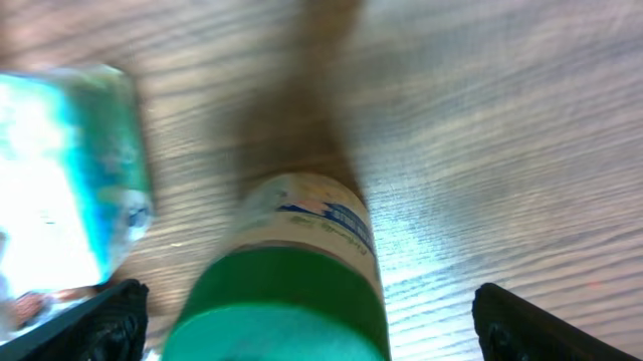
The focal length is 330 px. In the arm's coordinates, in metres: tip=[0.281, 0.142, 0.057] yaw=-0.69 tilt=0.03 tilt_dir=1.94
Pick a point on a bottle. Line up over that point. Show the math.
Bottle: pixel (284, 304)
Spot straight below the gripper: (322, 194)
Offset right in the picture: about -0.006 m
Offset up in the picture: about 0.014 m, ignoring height (the point only appears below the landing spot because of the viewpoint)
Picture right, in the arm's axes = (cos(yaw), sin(yaw)) = (cos(-0.69), sin(-0.69)) = (0.771, -0.637)
Picture up, in the arm's axes = (-sin(yaw), cos(yaw)) = (0.637, 0.771)
Move = offset right * picture right + offset up * picture up = -0.006 * (0.771, -0.637) + 0.014 * (0.637, 0.771) = (0.004, 0.015) m
Goal = tip + move = (0.281, 0.142) + (0.004, 0.015) = (0.285, 0.157) m
Length of the move = sqrt(0.004^2 + 0.015^2) = 0.016 m
Lined up already (within 0.02 m)? 0.016 < 0.02, so yes
